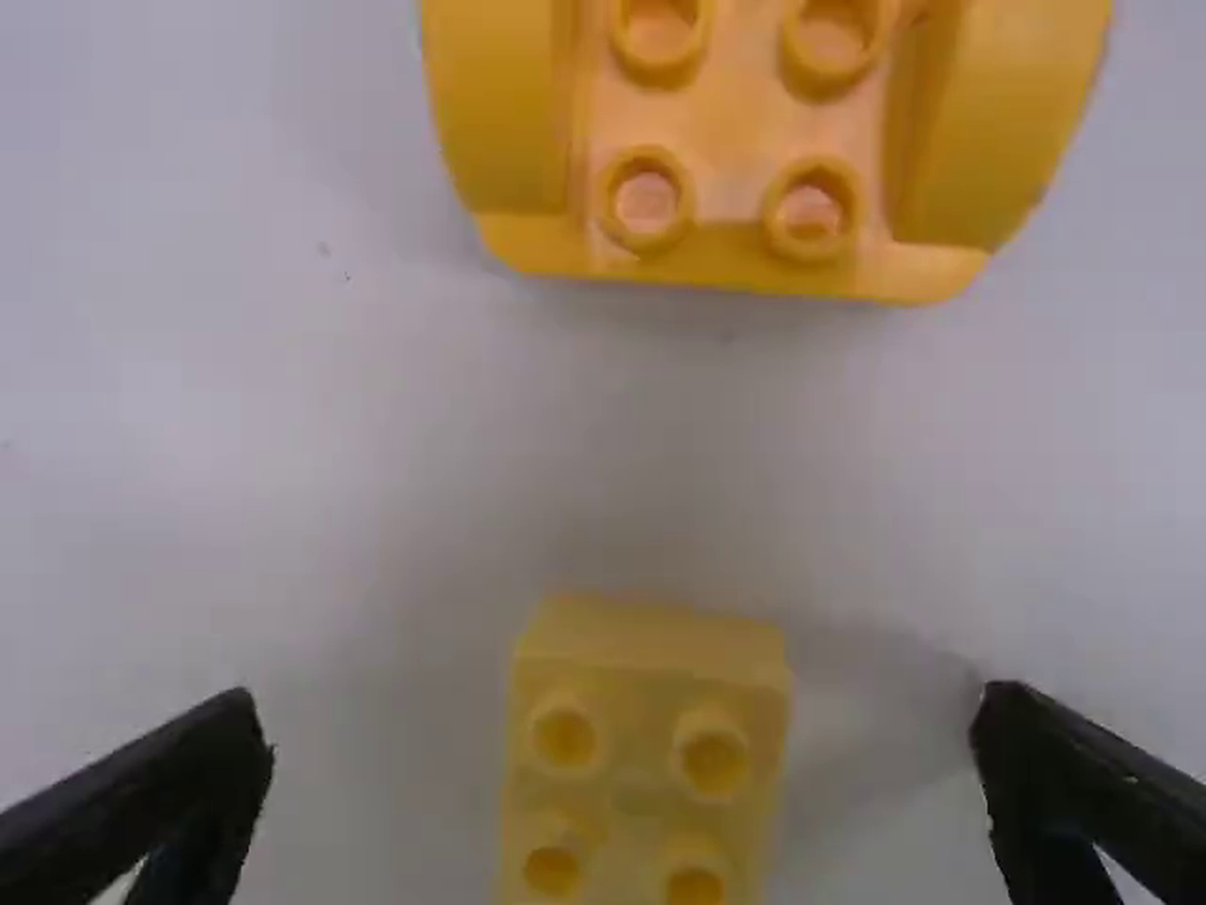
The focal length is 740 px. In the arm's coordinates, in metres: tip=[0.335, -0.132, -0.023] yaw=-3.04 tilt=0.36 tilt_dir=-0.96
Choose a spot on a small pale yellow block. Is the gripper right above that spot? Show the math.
Small pale yellow block: pixel (641, 756)
Going straight down, the gripper lands at: (622, 726)
Offset right in the image ≈ 0.004 m
Offset up in the image ≈ 0.004 m
Image right, in the arm's axes = (cos(yaw), sin(yaw)) = (cos(-3.04), sin(-3.04)) = (-0.995, -0.101)
Image up, in the arm's axes = (-sin(yaw), cos(yaw)) = (0.101, -0.995)
Move = offset right × image right + offset up × image up = 0.004 × (-0.995, -0.101) + 0.004 × (0.101, -0.995) = (-0.004, -0.004) m
Goal = tip + move = (0.335, -0.132) + (-0.004, -0.004) = (0.331, -0.136) m
Distance to move = √((-0.004)² + (-0.004)²) = 0.006 m
Lined up (within 0.02 m)? 0.006 < 0.02, so yes
